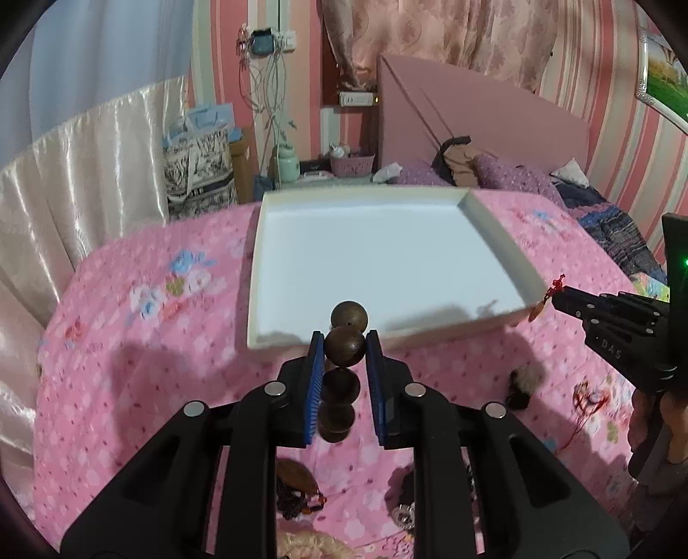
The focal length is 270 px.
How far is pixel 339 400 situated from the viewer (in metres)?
0.111

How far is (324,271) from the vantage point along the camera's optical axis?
30.0 centimetres

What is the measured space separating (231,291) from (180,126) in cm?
96.0

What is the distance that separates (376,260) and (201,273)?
0.690 feet

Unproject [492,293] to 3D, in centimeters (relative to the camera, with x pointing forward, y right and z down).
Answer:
(28.6, 18.1, 2.4)

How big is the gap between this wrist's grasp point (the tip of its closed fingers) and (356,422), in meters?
0.102

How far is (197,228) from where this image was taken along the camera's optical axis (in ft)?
1.113

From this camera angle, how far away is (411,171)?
106.9 cm

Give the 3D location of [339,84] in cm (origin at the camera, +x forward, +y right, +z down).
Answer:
(92.8, -1.6, -80.8)

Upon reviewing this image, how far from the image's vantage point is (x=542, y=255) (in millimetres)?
330

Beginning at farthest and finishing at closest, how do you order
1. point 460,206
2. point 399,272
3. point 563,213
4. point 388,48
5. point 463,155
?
point 463,155 > point 388,48 > point 563,213 > point 460,206 > point 399,272

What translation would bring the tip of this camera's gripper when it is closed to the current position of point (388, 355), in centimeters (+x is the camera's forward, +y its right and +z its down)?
(10.1, 4.1, 3.9)

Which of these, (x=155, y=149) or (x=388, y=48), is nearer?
(x=155, y=149)

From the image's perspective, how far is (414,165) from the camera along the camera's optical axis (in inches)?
44.45

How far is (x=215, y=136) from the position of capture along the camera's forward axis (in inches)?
24.43

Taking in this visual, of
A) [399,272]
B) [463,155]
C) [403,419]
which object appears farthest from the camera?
[463,155]

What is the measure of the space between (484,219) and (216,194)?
70.2 centimetres

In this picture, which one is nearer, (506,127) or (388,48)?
(388,48)

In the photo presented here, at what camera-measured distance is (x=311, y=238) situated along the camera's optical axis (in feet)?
1.108

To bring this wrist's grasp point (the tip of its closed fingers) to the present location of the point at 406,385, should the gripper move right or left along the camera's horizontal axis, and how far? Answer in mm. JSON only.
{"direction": "right", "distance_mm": 20}

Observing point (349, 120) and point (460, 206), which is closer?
point (460, 206)

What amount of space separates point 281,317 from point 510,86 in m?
1.639

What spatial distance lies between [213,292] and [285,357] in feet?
0.386

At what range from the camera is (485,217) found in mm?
360

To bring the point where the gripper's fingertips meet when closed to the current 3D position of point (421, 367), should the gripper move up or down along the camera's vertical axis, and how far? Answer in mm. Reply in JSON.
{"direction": "down", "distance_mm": 50}

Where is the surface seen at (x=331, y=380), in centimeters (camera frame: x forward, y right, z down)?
(11.2, -0.5, 4.7)

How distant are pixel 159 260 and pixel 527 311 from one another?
45.4cm
